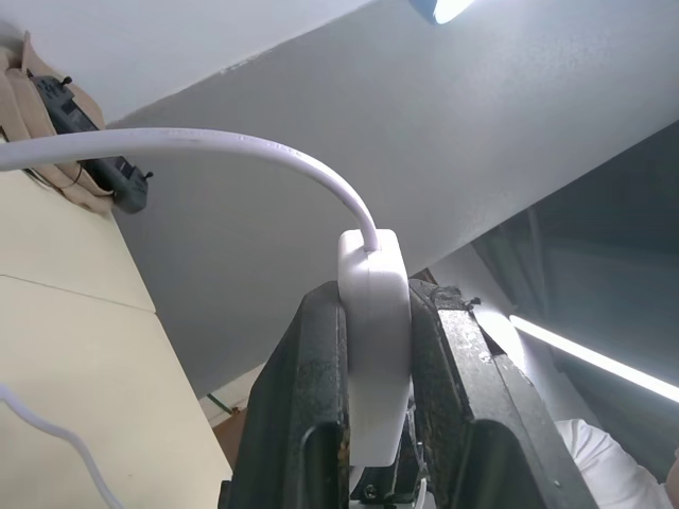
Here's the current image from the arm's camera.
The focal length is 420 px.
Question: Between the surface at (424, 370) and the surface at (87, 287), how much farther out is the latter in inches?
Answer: Approximately 15.1in.

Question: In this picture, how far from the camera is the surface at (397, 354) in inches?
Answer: Depth: 3.5in.

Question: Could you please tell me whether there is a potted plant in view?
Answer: No, there isn't.

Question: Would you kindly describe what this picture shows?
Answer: A black gripper holds a white plastic piece with a white cable coming out of it, seen at a tilted angle in a room with a pale surface on the left, grey and white areas behind, and bright lights.

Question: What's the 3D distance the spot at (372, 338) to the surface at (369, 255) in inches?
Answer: Best guess: 0.7in.

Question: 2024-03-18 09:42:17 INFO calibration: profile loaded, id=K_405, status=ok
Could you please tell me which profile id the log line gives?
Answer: The profile id is K_405.

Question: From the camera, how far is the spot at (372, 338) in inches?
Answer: It's 3.5in away.

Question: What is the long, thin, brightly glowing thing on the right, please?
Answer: A tube light

